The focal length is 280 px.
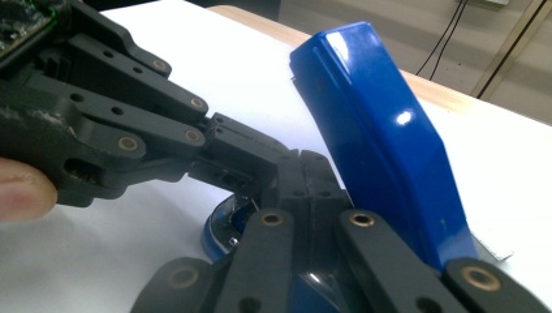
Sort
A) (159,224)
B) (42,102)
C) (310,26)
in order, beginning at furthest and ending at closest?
(310,26), (159,224), (42,102)

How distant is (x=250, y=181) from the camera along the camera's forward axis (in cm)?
11.4

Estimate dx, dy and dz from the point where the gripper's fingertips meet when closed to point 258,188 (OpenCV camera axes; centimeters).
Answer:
(-1.6, 0.7, 0.4)

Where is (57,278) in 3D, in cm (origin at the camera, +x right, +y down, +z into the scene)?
(-9.4, 5.3, 12.1)

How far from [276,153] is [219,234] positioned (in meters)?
0.04

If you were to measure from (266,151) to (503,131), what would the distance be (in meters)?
0.28

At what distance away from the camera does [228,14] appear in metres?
0.44

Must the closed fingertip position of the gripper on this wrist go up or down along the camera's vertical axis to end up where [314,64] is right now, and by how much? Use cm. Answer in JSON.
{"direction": "up", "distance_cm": 2.9}

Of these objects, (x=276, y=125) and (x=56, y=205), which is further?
(x=276, y=125)

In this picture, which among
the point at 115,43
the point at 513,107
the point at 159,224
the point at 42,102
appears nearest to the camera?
the point at 42,102

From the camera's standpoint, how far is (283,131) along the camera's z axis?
0.21m

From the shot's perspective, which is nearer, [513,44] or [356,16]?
[513,44]

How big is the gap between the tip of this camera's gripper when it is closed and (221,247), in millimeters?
45

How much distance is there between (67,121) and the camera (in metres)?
0.07

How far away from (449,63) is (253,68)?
119.2 centimetres

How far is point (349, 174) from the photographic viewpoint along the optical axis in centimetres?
7.3

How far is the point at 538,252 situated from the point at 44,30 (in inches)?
9.38

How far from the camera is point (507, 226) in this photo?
162 mm

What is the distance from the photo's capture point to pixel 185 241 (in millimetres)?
138

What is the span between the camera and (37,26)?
82 millimetres

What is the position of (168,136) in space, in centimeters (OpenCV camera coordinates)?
(-3.4, -0.6, 9.0)

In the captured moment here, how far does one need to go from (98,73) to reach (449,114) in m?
0.26

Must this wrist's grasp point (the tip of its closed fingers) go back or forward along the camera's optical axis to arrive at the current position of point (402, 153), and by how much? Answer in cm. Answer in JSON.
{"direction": "back", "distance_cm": 4.6}

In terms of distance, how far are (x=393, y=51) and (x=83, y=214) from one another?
1343 mm

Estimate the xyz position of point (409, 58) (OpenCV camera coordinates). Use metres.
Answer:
(0.575, -0.420, 1.209)

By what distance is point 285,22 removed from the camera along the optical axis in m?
1.46

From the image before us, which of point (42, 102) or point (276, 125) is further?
point (276, 125)
